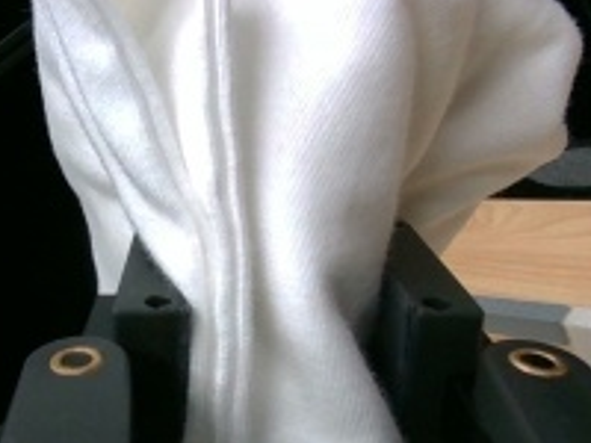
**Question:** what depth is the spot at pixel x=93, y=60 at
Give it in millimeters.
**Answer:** 83

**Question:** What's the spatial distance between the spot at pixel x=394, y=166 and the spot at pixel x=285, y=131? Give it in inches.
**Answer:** 0.6

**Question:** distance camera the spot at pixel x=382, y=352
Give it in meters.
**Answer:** 0.088

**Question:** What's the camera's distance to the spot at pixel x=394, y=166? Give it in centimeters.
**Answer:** 8.8

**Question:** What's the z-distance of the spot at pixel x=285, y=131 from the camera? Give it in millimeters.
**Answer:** 86

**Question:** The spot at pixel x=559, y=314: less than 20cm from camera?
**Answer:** no

